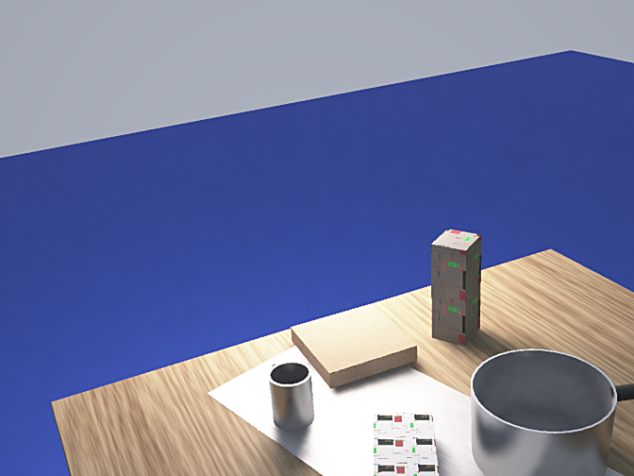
Of the two, the box at pixel (353, 345) and point (399, 454), the one nearest the camera is point (399, 454).
From where the picture was taken, the mug at pixel (292, 398) is about 3.9 ft away.
Point (310, 315) is farther from the camera than point (451, 269) by 5.3 ft.
The straight-line distance between the box at pixel (353, 345) and the pot at pixel (556, 406) is 1.2 ft.
